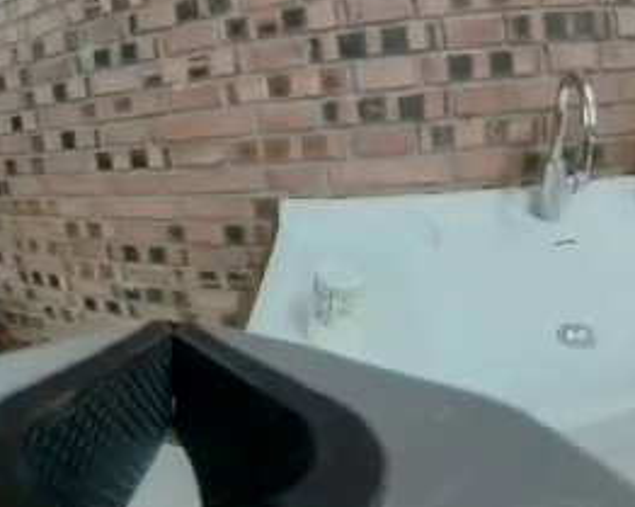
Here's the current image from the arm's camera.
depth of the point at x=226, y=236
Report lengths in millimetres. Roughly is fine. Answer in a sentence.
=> I'd estimate 812 millimetres.
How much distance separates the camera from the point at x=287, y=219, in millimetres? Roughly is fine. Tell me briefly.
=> 737 millimetres, roughly.
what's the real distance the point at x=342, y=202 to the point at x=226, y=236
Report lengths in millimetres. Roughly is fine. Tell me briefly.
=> Estimated: 264 millimetres.
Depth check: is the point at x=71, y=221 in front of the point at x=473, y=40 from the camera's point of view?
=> No
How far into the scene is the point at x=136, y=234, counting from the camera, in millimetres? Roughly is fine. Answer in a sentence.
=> That's 822 millimetres.
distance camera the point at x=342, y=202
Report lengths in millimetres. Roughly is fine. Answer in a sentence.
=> The depth is 755 millimetres.
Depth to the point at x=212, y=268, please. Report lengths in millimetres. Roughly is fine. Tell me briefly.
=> Looks like 853 millimetres.
